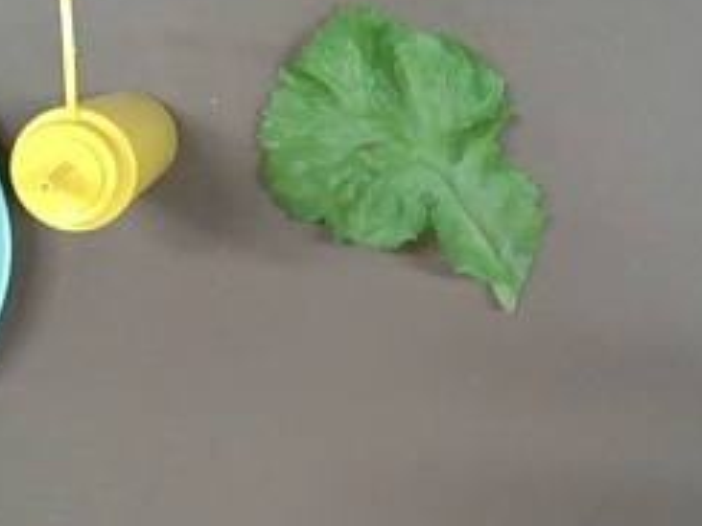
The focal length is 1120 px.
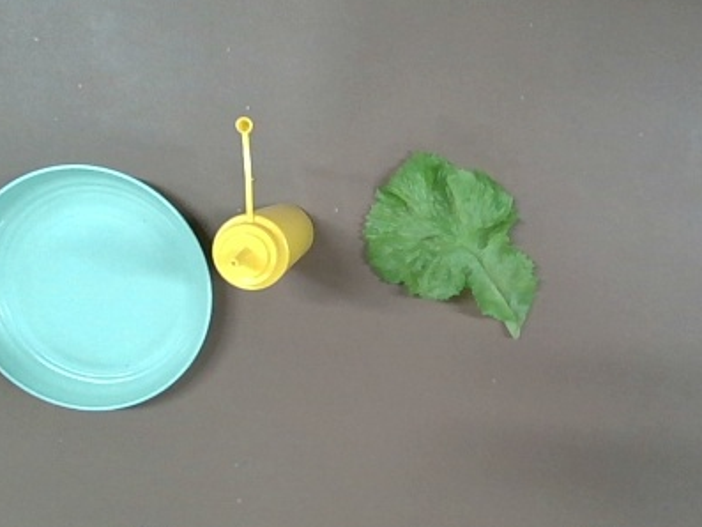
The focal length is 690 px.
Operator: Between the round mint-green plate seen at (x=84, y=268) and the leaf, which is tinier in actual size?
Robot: The leaf.
